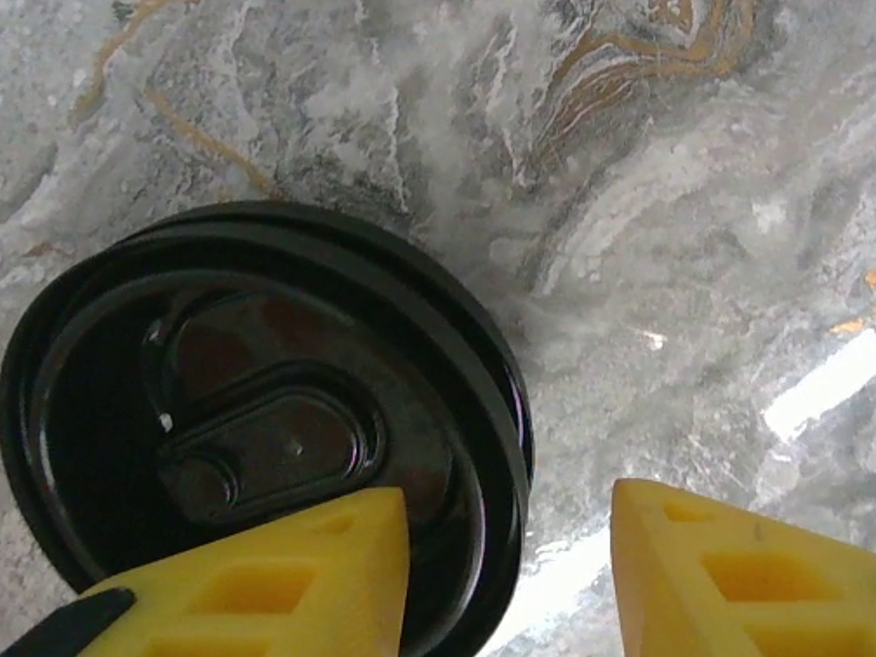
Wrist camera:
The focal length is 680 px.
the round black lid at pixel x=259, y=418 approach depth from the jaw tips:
1.2 in
